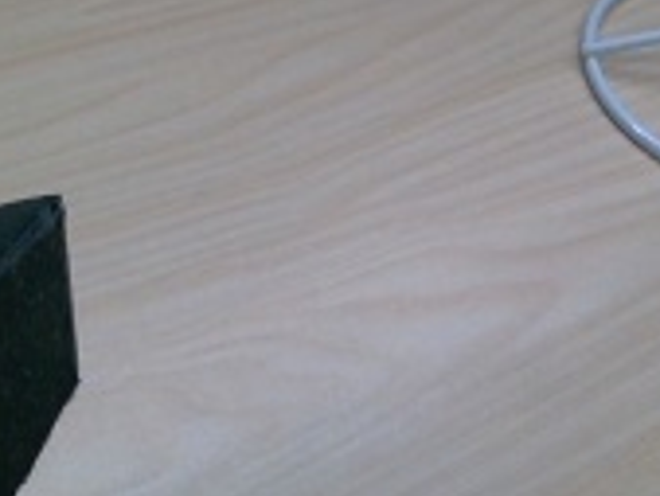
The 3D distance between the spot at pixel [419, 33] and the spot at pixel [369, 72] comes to 3 cm.
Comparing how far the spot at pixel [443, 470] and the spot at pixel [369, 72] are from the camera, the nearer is the spot at pixel [443, 470].
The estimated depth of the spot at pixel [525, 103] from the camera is 31 cm.
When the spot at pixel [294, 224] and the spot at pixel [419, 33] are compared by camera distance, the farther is the spot at pixel [419, 33].
